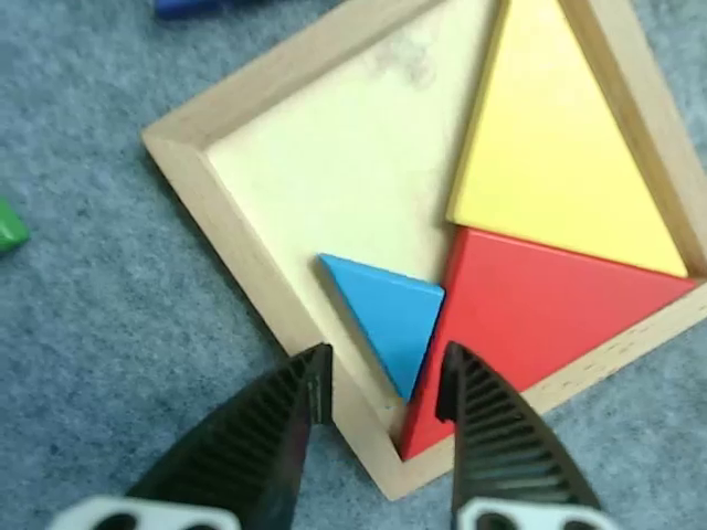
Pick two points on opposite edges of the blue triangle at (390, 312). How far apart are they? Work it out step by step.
Actual size: about 2.4 cm
Endpoints: (360, 331), (436, 284)
Size in the image = sqrt((436 - 360)^2 + (331 - 284)^2) = 89 px
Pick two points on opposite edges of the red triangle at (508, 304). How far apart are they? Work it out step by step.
Actual size: about 4.7 cm
Endpoints: (463, 228), (551, 374)
Size in the image = sqrt((551 - 463)^2 + (374 - 228)^2) = 170 px
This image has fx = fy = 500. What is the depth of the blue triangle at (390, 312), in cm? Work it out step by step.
Depth = focal length * actual size / size in the image = 500 * 2.4 / 89 = 13.5 cm
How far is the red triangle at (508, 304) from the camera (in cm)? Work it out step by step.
Depth = focal length * actual size / size in the image = 500 * 4.7 / 170 = 13.8 cm
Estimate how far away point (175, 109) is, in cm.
12.0
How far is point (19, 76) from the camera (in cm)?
12.0
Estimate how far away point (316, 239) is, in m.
0.132
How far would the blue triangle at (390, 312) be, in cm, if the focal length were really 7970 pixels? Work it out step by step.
Depth = focal length * actual size / size in the image = 7970 * 2.4 / 89 = 214.9 cm
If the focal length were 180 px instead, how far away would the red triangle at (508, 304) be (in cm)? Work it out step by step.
Depth = focal length * actual size / size in the image = 180 * 4.7 / 170 = 5.0 cm
